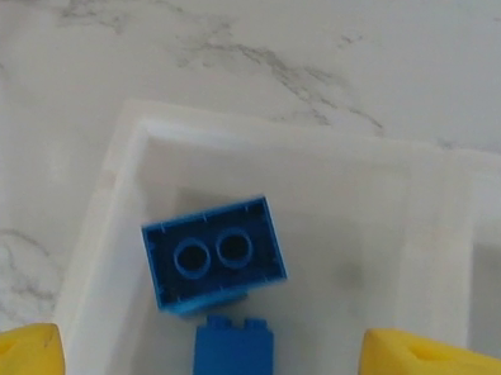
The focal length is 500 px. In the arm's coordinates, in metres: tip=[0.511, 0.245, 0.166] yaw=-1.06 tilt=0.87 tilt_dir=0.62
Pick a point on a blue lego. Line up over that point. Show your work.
Blue lego: pixel (207, 256)
Spot straight below the gripper: (250, 371)
Offset right in the picture ~ -0.013 m
Offset up in the picture ~ 0.038 m
Picture right, in the arm's axes = (cos(yaw), sin(yaw)) = (cos(-1.06), sin(-1.06)) = (0.489, -0.872)
Picture up, in the arm's axes = (-sin(yaw), cos(yaw)) = (0.872, 0.489)
Move = offset right * picture right + offset up * picture up = -0.013 * (0.489, -0.872) + 0.038 * (0.872, 0.489) = (0.027, 0.030) m
New position = tip + move = (0.511, 0.245) + (0.027, 0.030) = (0.538, 0.275) m
Length of the move = sqrt(0.027**2 + 0.030**2) = 0.040 m
Lined up before the move (within 0.02 m)? 0.040 >= 0.02, so no
